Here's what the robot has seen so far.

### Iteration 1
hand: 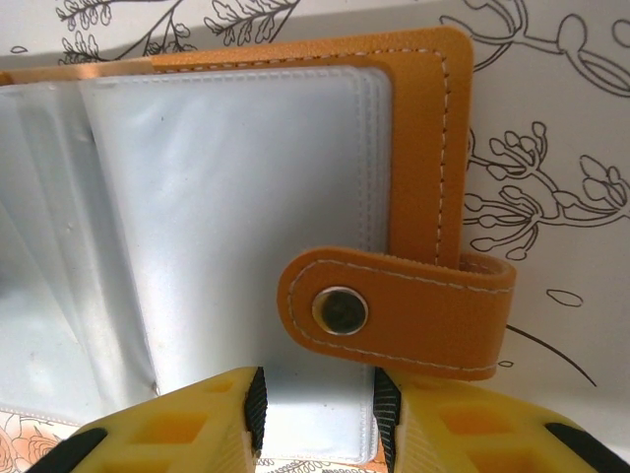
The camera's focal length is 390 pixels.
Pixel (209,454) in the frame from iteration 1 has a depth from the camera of 6 cm.

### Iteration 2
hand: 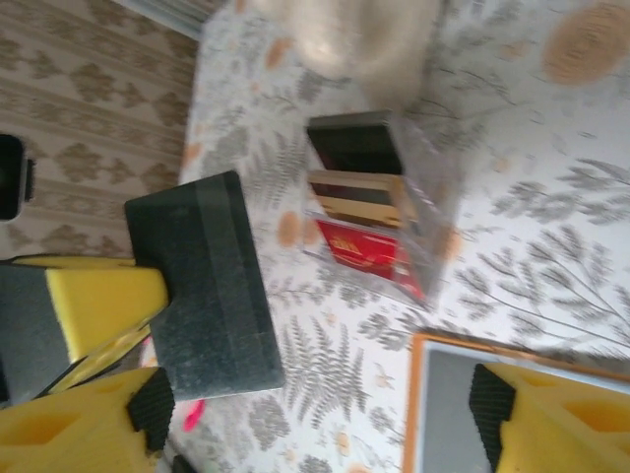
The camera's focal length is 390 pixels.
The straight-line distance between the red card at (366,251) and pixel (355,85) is 18 cm.
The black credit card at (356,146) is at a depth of 26 cm.

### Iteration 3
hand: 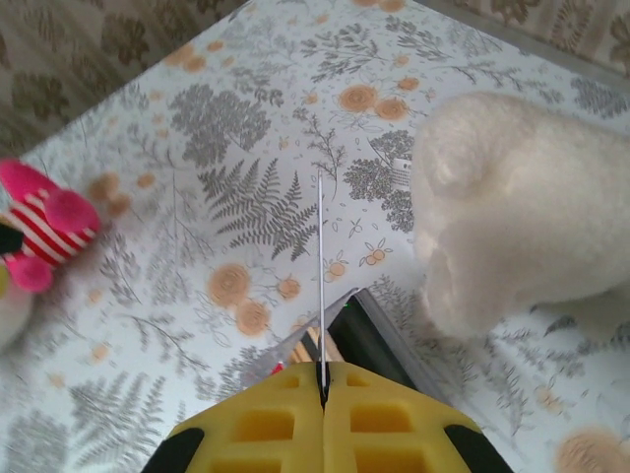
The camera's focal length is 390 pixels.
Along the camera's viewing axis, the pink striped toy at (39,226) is 35 cm out.
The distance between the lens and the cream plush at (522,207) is 19 cm.
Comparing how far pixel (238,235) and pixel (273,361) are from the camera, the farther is pixel (238,235).
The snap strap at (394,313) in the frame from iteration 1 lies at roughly 7 cm from the camera.
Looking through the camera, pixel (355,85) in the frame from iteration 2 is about 36 cm away.
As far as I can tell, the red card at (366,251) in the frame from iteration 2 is 28 cm from the camera.
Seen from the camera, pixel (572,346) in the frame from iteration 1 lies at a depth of 8 cm.
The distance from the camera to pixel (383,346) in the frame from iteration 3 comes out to 22 cm.
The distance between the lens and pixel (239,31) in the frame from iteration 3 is 52 cm.
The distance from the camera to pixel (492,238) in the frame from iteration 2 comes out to 24 cm.
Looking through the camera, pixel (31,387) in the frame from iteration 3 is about 34 cm away.
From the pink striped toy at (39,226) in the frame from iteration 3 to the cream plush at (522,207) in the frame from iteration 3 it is 39 cm.
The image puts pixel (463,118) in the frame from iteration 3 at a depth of 21 cm.
